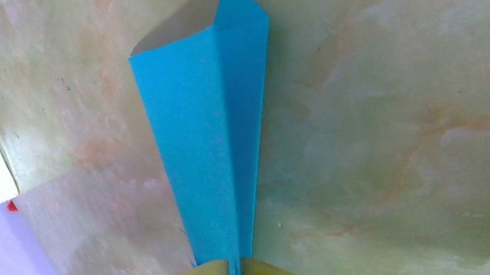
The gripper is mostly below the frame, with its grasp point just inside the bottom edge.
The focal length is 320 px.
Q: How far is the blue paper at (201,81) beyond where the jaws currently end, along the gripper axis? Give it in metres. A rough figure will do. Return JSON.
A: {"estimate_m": 0.03}
